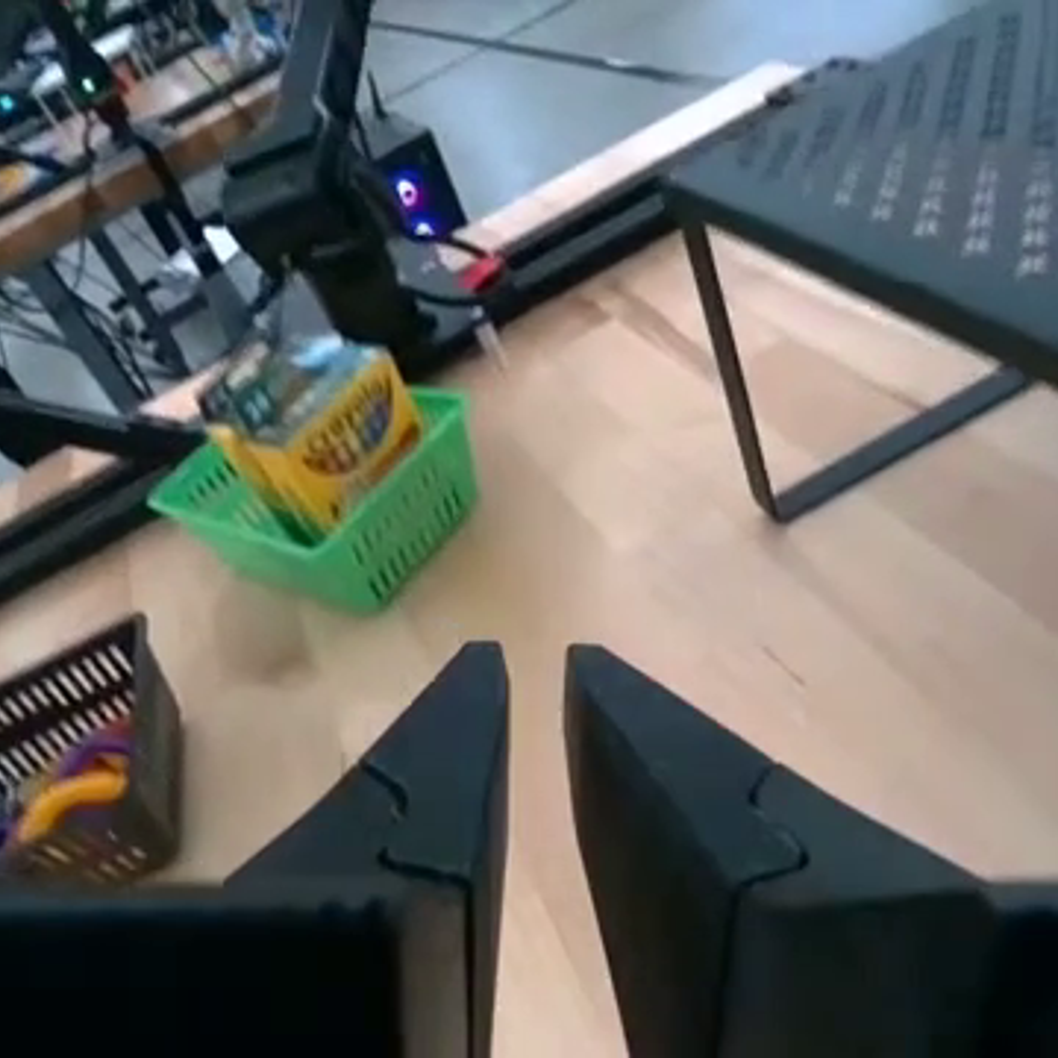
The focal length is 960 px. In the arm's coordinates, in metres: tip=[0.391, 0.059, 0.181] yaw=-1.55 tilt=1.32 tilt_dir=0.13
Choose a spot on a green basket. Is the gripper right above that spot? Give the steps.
Green basket: at (357, 530)
Where the gripper would land: below the image
Offset right in the image ≈ -0.119 m
Offset up in the image ≈ 0.258 m
Image right, in the arm's axes = (cos(yaw), sin(yaw)) = (cos(-1.55), sin(-1.55)) = (0.021, -1.000)
Image up, in the arm's axes = (-sin(yaw), cos(yaw)) = (1.000, 0.021)
Move = offset right · image right + offset up · image up = -0.119 · (0.021, -1.000) + 0.258 · (1.000, 0.021) = (0.256, 0.124) m
Goal = tip + move = (0.391, 0.059) + (0.256, 0.124) = (0.647, 0.183) m
Distance to move = √(0.256² + 0.124²) = 0.284 m
Lined up (within 0.02 m)? 0.284 ≥ 0.02, so no
